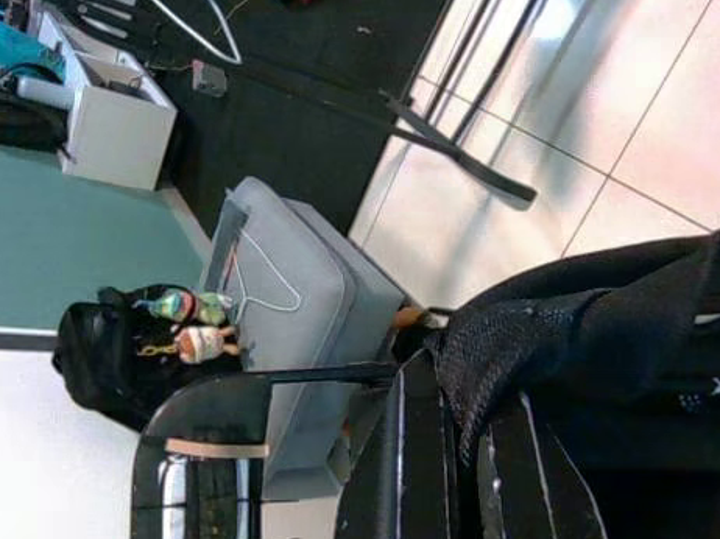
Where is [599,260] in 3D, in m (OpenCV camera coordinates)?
(0.051, -0.002, 0.132)

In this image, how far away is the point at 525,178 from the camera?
1203mm

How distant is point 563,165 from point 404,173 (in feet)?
1.373

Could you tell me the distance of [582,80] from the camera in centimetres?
113.0

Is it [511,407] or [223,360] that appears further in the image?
[223,360]

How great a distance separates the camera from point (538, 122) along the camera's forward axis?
47.07 inches

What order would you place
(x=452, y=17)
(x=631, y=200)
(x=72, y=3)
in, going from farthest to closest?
1. (x=452, y=17)
2. (x=631, y=200)
3. (x=72, y=3)

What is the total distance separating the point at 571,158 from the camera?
113.1 centimetres

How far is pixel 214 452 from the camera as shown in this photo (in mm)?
827

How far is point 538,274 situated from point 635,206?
100.7cm

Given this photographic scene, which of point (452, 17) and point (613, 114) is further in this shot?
point (452, 17)

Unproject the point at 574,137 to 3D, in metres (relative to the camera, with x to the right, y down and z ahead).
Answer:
(0.390, -0.240, 1.133)

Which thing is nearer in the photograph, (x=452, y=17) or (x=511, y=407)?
(x=511, y=407)

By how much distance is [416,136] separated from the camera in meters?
1.122

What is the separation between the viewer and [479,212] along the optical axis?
4.184ft

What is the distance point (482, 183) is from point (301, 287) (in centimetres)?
42.9

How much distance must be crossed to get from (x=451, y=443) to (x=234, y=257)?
1297 millimetres

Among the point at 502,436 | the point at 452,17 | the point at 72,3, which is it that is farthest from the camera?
the point at 452,17

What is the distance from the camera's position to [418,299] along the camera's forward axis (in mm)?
1371

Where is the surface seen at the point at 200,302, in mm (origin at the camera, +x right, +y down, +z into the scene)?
(-315, 66, 1259)

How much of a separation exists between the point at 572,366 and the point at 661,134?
3.454ft

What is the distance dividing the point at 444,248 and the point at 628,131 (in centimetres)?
43.8

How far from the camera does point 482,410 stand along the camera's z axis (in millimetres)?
81
